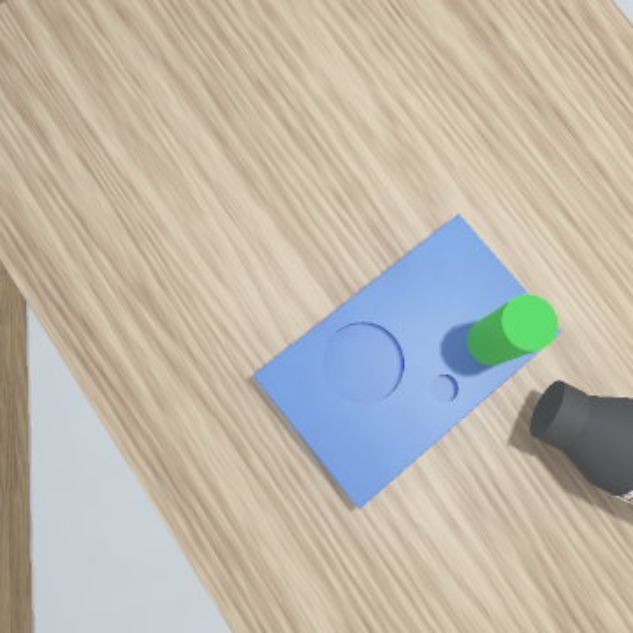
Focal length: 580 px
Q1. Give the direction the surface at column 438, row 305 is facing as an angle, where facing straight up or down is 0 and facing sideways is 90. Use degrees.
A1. around 0°

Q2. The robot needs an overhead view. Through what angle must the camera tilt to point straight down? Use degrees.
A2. around 11°

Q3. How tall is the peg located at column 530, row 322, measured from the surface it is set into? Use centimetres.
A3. around 5 centimetres

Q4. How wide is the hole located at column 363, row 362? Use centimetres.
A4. around 4 centimetres

